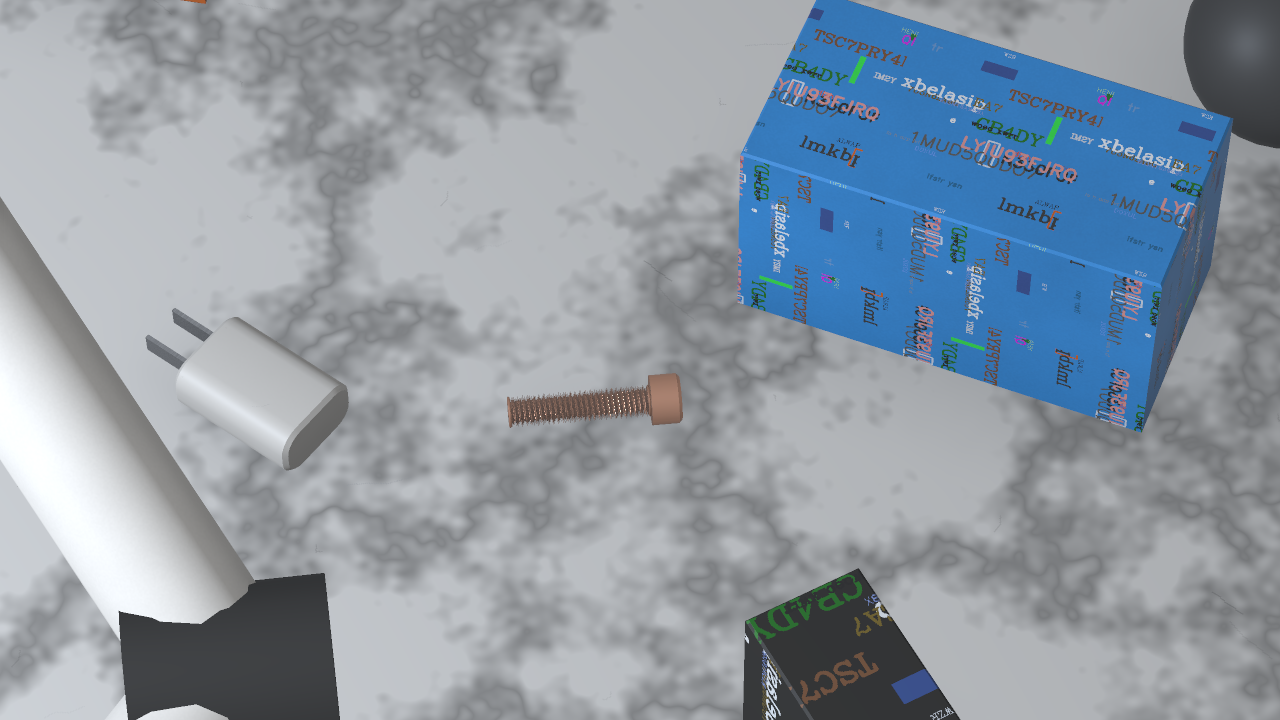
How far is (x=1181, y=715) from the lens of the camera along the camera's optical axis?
56.76 inches

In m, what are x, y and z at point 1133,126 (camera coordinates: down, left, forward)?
(-0.070, -0.149, 1.470)

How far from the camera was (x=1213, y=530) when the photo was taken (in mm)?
1479

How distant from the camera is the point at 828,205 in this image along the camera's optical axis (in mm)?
1468

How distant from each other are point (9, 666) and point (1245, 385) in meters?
0.389

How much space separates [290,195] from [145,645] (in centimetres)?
27.9

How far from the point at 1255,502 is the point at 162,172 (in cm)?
36.3

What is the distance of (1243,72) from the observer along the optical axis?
1.518m

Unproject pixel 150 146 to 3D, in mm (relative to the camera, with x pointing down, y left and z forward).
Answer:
(-69, 157, 1565)

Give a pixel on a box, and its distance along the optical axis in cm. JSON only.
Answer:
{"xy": [980, 210], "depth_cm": 145.2}

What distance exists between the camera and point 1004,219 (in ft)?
4.758

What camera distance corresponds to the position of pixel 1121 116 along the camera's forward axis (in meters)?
1.472

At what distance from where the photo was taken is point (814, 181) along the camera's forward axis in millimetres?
1461

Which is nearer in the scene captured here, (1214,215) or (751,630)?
(751,630)

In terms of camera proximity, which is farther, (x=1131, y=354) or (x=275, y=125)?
(x=275, y=125)

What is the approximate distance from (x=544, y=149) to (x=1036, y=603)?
0.749 feet

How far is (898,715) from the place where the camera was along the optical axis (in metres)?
1.338

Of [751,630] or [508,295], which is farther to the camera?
[508,295]
